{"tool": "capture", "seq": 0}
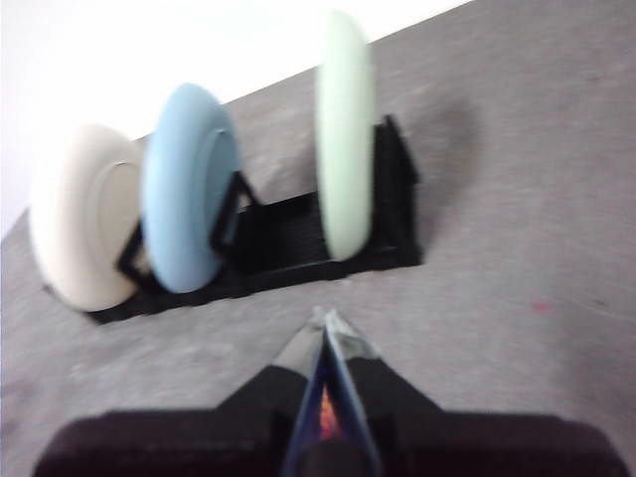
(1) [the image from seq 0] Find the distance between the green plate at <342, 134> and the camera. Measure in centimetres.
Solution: 27.7 centimetres, roughly.
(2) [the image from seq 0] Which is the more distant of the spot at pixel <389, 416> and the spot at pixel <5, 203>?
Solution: The farther one is the spot at pixel <5, 203>.
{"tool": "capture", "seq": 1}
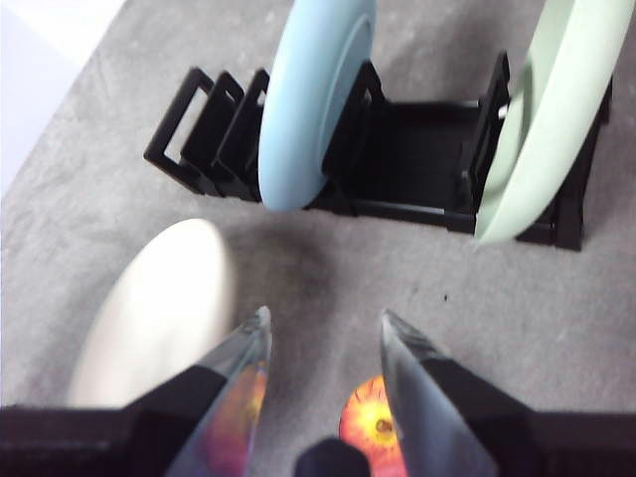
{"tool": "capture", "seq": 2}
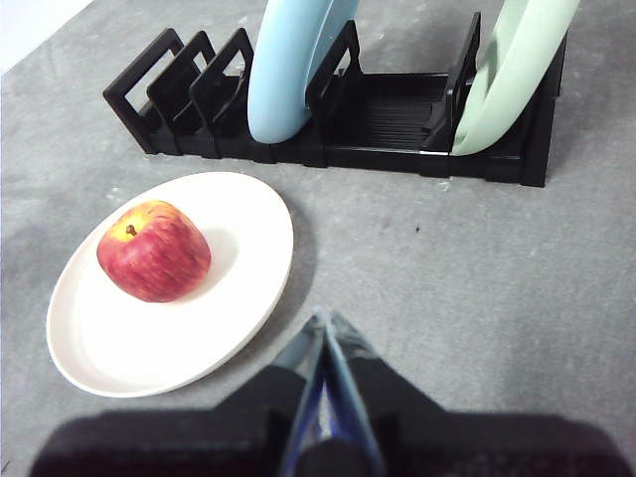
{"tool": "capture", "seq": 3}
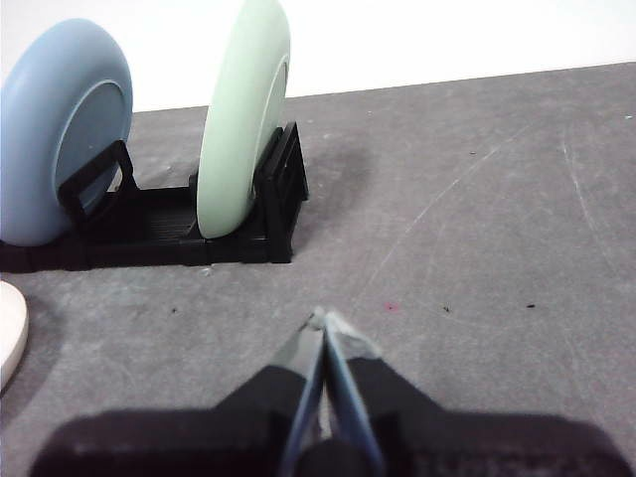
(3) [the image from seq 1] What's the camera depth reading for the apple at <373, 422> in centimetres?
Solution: I'd estimate 26.4 centimetres.
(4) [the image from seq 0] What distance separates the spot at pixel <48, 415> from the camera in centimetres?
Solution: Roughly 47.1 centimetres from the viewpoint.
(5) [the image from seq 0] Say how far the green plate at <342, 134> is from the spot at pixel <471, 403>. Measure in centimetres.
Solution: Around 19.1 centimetres.
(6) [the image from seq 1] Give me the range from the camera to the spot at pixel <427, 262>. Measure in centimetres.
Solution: That's 35.7 centimetres.
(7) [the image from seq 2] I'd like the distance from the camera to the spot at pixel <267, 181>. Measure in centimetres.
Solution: Estimated at 41.8 centimetres.
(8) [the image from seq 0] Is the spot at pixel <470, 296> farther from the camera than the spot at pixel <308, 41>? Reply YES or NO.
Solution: NO
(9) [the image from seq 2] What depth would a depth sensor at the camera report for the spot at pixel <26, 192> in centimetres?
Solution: 51.5 centimetres from the camera.
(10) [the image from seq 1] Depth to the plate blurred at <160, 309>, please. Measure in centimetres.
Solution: Roughly 40.9 centimetres.
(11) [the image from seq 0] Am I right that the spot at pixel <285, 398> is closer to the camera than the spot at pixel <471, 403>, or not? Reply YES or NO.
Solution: YES
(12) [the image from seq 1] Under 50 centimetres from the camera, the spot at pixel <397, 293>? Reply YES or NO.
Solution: YES
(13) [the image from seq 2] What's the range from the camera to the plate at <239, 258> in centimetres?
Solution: The depth is 36.4 centimetres.
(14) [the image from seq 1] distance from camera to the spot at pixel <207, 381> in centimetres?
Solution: It's 8.9 centimetres away.
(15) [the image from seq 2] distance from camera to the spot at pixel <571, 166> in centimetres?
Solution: It's 33.3 centimetres away.
